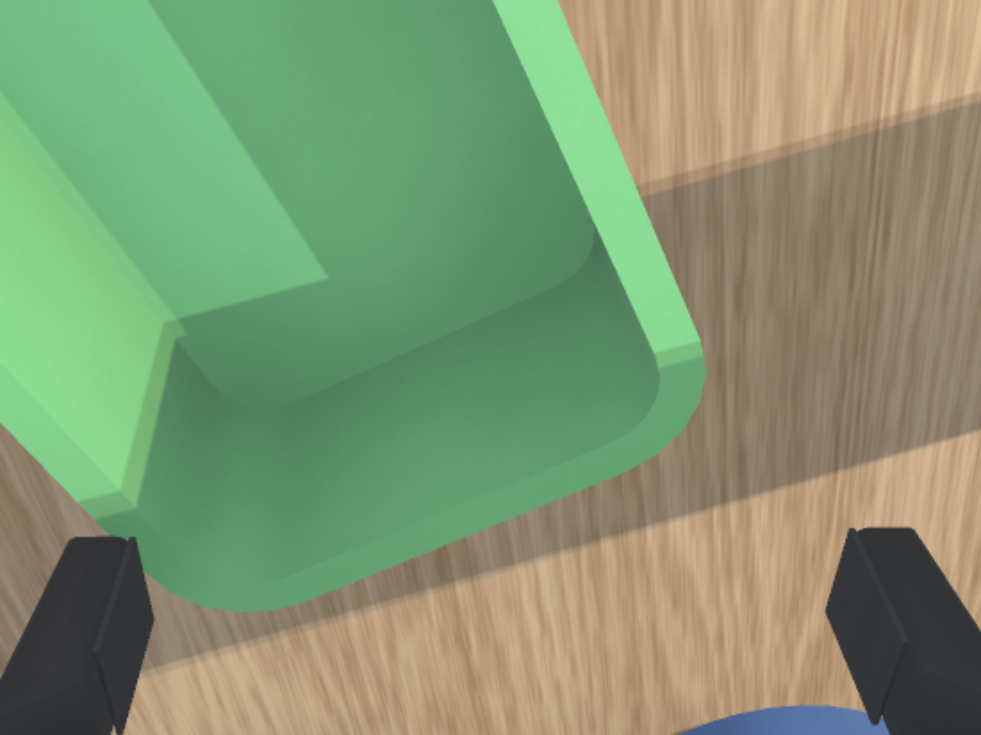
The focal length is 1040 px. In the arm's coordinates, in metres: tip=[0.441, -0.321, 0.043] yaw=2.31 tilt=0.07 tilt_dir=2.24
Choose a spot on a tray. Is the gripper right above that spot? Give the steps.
Tray: at (211, 193)
Where the gripper would land: (455, 358)
Offset right in the picture ≈ -0.041 m
Offset up in the picture ≈ 0.038 m
Picture right, in the arm's axes = (cos(yaw), sin(yaw)) = (cos(2.31), sin(2.31)) = (-0.674, 0.739)
Picture up, in the arm's axes = (-sin(yaw), cos(yaw)) = (-0.739, -0.674)
Move = offset right × picture right + offset up × picture up = -0.041 × (-0.674, 0.739) + 0.038 × (-0.739, -0.674) = (0.000, -0.056) m
Target = tip + move = (0.441, -0.321) + (0.000, -0.056) = (0.441, -0.377) m
Distance to move = √(0.000² + (-0.056)²) = 0.056 m
Lined up (within 0.02 m)? 0.056 ≥ 0.02, so no
